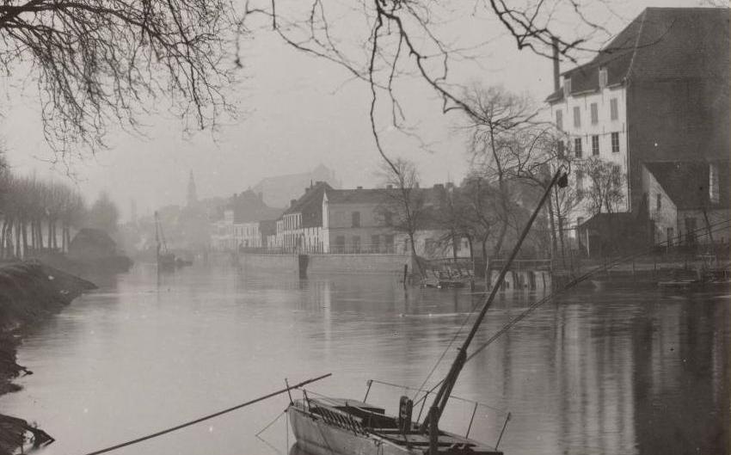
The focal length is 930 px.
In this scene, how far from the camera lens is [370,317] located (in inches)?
1619

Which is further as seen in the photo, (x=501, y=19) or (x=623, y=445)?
(x=623, y=445)

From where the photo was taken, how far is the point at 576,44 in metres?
4.82

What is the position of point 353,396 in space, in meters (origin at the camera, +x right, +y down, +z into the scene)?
(-0.28, 3.79, 20.75)

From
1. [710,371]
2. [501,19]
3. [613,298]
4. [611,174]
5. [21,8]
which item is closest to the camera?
[501,19]

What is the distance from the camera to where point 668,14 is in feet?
201

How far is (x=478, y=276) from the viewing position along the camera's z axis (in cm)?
6381

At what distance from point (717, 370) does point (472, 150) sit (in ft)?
52.0

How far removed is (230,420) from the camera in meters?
19.0

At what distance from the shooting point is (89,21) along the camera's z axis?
10.1 meters

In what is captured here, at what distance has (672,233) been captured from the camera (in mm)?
55312

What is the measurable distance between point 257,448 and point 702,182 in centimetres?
4490

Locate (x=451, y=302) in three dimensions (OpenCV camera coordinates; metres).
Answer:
(4.55, 3.98, 49.34)

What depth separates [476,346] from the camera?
30.4 meters

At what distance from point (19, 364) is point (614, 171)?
4291 cm

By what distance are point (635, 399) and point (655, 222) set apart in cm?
3870

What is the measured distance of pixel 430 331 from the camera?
114 feet

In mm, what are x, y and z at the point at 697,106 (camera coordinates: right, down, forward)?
(21784, -7968, 60938)

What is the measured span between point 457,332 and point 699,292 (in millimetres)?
18540

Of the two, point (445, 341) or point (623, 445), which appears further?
point (445, 341)

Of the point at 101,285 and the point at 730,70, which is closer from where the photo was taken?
the point at 730,70

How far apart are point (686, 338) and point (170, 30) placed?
2518 centimetres

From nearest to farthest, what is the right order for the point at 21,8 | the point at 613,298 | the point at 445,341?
the point at 21,8 → the point at 445,341 → the point at 613,298
